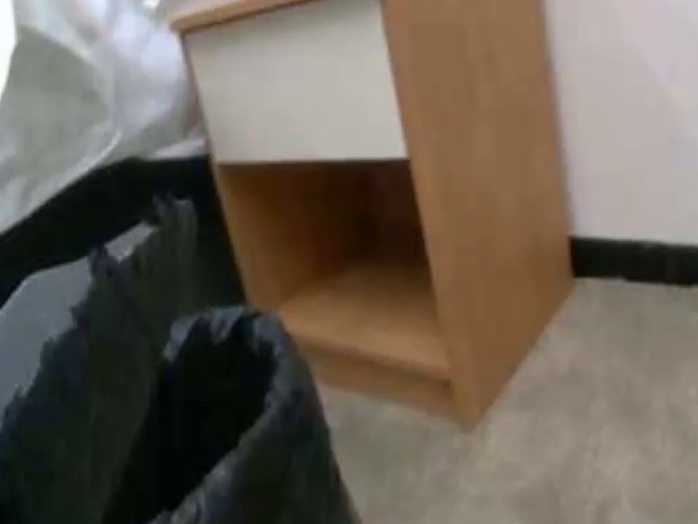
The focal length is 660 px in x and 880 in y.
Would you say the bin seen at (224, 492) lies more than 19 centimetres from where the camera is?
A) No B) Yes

B) Yes

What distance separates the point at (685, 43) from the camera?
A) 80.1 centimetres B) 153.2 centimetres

A) 80.1 centimetres

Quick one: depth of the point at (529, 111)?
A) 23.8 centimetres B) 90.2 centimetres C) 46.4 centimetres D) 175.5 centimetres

B) 90.2 centimetres

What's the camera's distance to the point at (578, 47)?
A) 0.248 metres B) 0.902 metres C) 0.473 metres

B) 0.902 metres

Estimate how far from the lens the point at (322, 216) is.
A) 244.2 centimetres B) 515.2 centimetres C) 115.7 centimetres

C) 115.7 centimetres

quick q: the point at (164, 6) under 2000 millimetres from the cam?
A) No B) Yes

B) Yes

